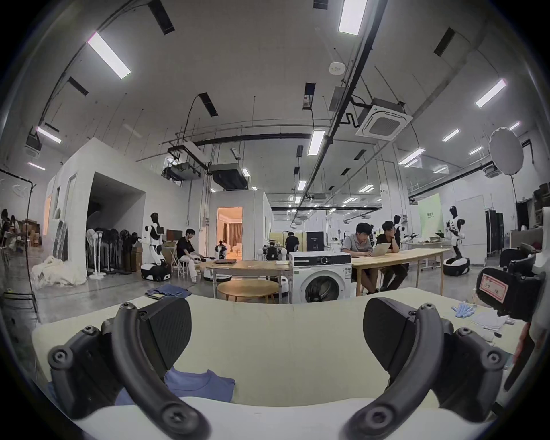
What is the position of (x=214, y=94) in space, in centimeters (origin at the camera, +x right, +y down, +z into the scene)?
(-188.9, -391.5, 385.2)

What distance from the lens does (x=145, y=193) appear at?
3970 mm

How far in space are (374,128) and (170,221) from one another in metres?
6.650

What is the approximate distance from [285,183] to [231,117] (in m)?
5.510

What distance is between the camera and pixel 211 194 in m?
6.708

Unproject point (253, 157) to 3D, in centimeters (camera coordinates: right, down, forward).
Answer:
(-114.6, -328.3, 809.0)

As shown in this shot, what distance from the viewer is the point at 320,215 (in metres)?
9.303

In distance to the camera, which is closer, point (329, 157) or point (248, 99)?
point (248, 99)

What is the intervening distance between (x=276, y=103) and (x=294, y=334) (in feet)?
19.054

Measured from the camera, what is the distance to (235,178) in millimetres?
5773

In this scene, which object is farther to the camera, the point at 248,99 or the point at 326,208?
the point at 326,208

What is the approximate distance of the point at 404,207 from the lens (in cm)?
548.6

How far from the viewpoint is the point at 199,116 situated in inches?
186.90

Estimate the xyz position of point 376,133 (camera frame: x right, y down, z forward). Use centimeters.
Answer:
(229.8, -197.3, 290.7)

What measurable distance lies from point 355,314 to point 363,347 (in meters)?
0.328

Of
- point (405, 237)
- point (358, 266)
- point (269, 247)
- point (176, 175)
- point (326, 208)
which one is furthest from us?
point (326, 208)

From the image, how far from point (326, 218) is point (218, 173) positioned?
6375 millimetres

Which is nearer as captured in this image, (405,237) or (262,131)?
(405,237)

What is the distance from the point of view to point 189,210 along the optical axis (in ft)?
19.417

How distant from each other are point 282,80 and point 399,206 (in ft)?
20.919

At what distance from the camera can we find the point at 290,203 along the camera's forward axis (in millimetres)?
9804

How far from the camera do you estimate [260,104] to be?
4487 mm

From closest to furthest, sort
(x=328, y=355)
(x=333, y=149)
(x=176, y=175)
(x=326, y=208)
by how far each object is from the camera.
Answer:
(x=328, y=355)
(x=176, y=175)
(x=333, y=149)
(x=326, y=208)
